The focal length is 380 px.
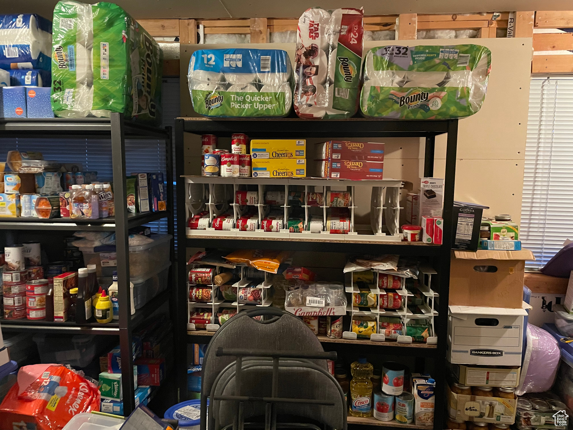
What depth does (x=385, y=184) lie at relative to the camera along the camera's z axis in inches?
84.4

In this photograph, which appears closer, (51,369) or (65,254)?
(51,369)

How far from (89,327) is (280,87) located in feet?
5.51

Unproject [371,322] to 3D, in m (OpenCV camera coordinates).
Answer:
(0.50, 0.63, 2.25)

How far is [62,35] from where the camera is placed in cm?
199

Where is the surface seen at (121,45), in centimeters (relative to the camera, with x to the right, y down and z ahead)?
(-85, -88, 198)

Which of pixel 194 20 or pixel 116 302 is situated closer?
pixel 116 302

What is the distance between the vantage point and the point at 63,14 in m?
1.98

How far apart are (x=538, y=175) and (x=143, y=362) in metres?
3.17

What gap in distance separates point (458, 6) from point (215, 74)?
1.69 m

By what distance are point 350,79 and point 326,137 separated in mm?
644

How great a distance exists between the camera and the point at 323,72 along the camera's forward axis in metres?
1.99

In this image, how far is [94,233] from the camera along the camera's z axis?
2.34 m

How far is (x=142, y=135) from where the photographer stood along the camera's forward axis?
2355 mm

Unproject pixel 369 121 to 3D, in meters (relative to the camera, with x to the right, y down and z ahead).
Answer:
(0.45, -0.51, 2.09)

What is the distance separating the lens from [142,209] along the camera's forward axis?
7.50 feet

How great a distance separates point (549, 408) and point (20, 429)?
9.94 ft

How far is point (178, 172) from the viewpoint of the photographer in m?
2.25

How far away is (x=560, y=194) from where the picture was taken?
296cm

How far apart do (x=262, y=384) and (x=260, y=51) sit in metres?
1.66

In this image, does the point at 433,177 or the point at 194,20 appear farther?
the point at 194,20
